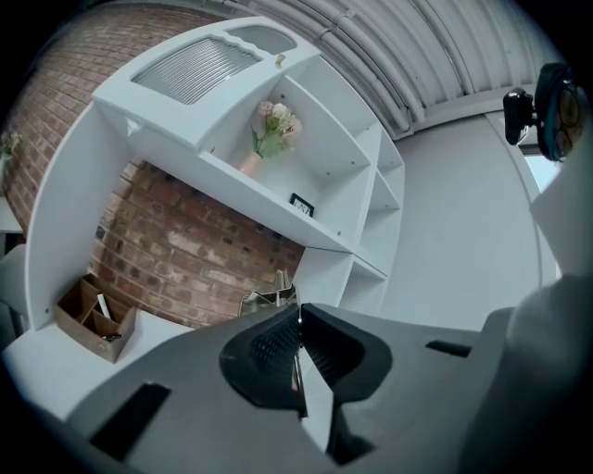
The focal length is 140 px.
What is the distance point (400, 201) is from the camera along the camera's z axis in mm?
588

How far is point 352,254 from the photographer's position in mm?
371

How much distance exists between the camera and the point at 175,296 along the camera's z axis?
0.378m

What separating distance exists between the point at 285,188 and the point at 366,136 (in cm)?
45.5

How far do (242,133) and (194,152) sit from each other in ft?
0.877

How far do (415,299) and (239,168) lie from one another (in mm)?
1008

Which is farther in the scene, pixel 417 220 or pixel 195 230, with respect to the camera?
pixel 417 220

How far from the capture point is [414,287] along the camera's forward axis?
2.086 ft

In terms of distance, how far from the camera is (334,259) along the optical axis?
41.3 cm

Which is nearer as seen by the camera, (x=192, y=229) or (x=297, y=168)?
(x=192, y=229)

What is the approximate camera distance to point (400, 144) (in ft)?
3.594

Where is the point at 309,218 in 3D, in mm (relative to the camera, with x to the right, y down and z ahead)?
(25, -37, 288)

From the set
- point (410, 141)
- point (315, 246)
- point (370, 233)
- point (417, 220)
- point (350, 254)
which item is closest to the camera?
point (350, 254)

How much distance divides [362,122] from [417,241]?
75.4 cm

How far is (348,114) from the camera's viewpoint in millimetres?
513

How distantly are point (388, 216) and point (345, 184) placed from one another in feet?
0.977

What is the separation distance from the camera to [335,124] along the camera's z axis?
1.124 ft

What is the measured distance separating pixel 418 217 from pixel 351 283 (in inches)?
26.89

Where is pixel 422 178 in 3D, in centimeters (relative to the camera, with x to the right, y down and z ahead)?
(96.8, -44.9, 82.2)

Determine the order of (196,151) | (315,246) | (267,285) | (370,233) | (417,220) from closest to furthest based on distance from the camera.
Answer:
(196,151) < (315,246) < (267,285) < (370,233) < (417,220)

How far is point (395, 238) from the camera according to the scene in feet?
1.781

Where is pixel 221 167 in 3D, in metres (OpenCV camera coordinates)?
(-0.122, -0.111, 0.196)

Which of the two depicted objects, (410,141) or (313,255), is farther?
(410,141)
